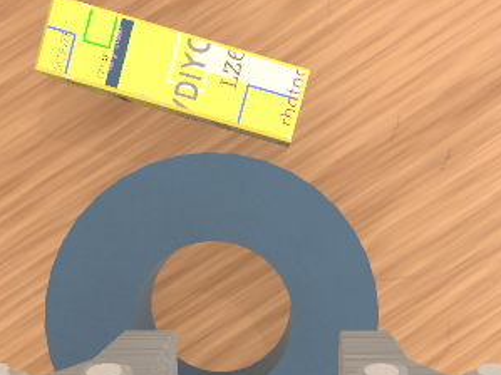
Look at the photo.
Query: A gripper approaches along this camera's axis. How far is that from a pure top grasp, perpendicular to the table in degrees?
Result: 2 deg.
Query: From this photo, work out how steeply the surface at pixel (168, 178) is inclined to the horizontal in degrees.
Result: 0 deg.
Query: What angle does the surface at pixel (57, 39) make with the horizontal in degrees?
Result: 0 deg.
